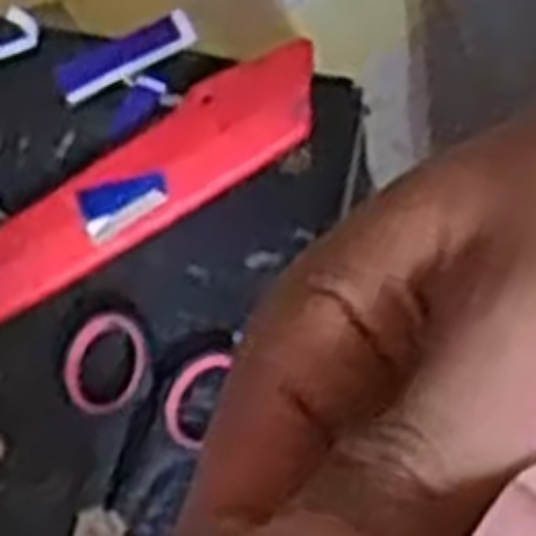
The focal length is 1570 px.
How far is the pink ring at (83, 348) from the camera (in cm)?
49.8
